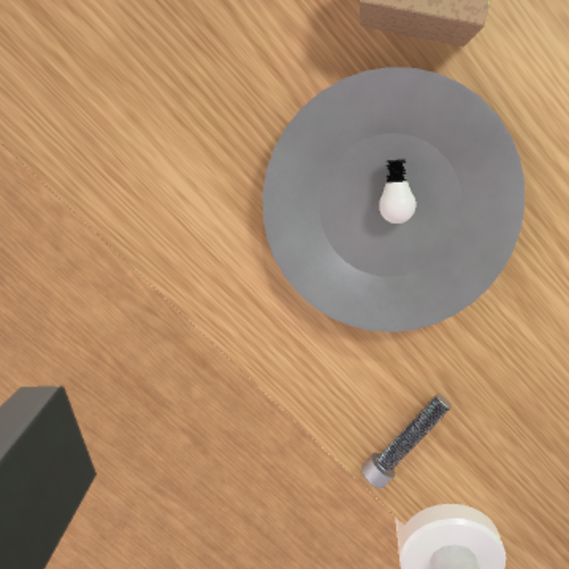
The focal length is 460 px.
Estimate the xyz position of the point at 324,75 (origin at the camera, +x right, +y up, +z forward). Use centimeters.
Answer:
(2.7, 13.8, 30.9)

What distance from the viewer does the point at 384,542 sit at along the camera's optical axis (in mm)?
1442

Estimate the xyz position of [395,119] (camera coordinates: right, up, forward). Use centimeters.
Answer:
(7.4, 10.9, 30.1)

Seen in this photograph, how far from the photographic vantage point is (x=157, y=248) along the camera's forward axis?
1.181 ft

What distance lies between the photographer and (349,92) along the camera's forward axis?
0.967 feet

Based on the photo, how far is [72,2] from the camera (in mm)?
323

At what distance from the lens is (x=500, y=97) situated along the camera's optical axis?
294 mm

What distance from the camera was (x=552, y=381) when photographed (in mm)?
340

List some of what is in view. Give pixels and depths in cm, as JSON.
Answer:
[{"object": "bolt", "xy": [403, 442], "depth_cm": 35.3}, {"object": "plate", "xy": [349, 184], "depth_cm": 32.1}, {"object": "bulb", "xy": [397, 195], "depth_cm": 29.6}]

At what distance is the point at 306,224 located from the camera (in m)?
0.329

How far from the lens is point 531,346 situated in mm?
335
